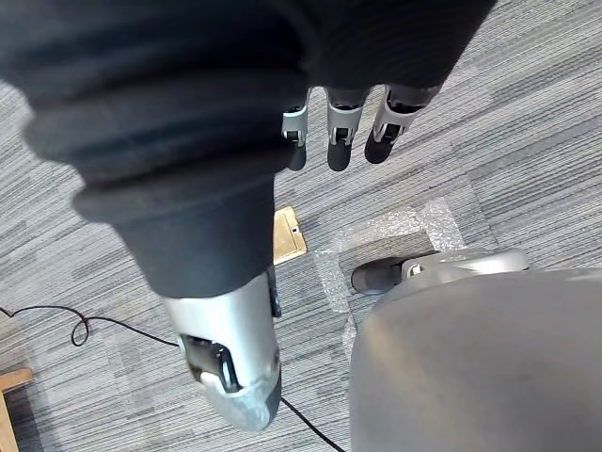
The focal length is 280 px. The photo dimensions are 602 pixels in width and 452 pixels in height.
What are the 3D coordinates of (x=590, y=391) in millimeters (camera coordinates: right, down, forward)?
(83, 45, 77)

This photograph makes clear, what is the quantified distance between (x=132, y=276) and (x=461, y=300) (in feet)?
2.523

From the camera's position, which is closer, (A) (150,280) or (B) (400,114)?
(A) (150,280)

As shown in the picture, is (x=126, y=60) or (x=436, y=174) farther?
(x=436, y=174)

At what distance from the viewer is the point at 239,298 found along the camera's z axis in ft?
0.262

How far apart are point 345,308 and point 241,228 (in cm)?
55.5

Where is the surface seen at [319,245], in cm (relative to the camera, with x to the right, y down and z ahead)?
(5.1, 2.4, 61.0)

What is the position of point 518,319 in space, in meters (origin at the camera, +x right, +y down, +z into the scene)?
(0.092, 0.036, 0.116)

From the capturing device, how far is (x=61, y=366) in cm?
75.9

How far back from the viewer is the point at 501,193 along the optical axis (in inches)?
20.93

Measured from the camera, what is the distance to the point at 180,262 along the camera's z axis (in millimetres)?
68

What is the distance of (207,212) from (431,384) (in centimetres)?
10.9

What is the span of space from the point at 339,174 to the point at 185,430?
2.254ft

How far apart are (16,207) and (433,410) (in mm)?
1200

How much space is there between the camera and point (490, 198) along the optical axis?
0.535 metres

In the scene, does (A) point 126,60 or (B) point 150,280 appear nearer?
(A) point 126,60

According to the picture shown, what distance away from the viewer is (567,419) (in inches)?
2.88

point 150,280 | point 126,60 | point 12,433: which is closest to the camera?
point 126,60

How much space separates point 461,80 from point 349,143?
55.6cm

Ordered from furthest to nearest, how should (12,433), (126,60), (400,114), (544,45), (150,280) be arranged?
(12,433), (544,45), (400,114), (150,280), (126,60)

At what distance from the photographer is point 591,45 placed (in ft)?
1.663

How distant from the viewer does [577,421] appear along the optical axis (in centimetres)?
7.2

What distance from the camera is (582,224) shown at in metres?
0.499
